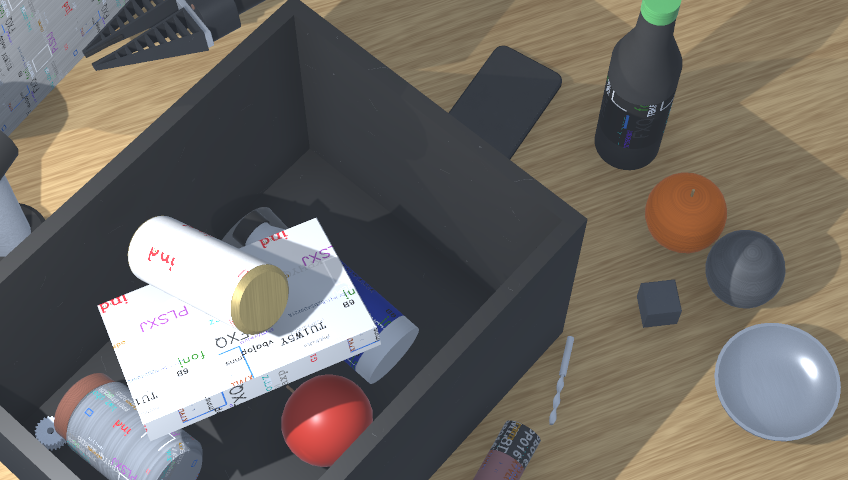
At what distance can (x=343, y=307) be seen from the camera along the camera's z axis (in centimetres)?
119.7

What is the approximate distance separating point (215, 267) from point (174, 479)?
0.196 metres

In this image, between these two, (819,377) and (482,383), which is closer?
(482,383)

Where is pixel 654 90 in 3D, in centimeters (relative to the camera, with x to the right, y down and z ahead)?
(19.2, -12.4, 133.2)

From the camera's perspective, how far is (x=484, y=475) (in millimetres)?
1299

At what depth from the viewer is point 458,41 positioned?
1.516m

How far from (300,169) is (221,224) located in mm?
93

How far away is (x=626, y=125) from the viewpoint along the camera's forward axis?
4.554ft

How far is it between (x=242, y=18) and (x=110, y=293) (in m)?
0.338

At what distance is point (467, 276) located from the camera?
1.407m

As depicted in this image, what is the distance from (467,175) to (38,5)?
422 mm

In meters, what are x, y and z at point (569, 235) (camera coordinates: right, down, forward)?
(0.107, -0.003, 1.183)

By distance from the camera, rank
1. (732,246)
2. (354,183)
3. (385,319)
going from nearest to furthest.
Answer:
(385,319)
(732,246)
(354,183)

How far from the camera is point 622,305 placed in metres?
1.399

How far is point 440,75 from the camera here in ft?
4.919

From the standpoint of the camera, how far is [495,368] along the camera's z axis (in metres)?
1.263

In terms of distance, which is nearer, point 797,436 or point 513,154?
point 797,436
